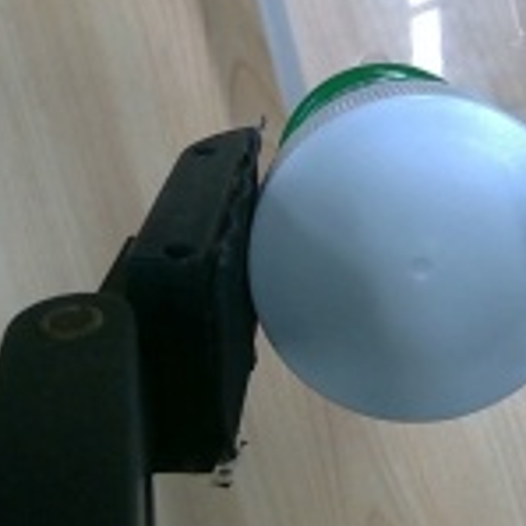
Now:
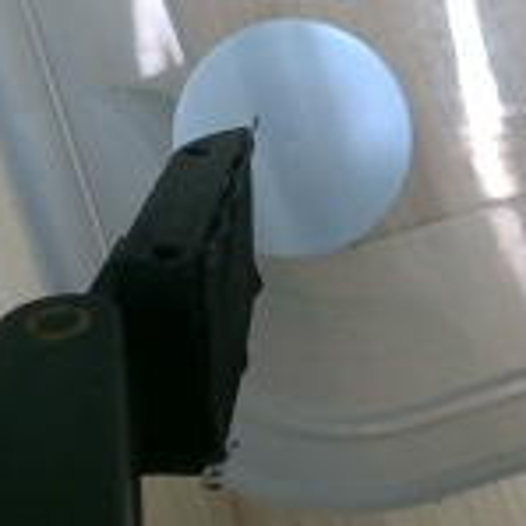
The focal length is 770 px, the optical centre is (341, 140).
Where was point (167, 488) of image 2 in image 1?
hidden
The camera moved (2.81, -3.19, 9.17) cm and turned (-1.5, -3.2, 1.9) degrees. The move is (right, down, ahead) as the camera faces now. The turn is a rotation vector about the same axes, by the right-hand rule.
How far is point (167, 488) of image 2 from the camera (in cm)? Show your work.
In image 1: hidden, so can't triangulate
Depth by eye ~ 19.0 cm
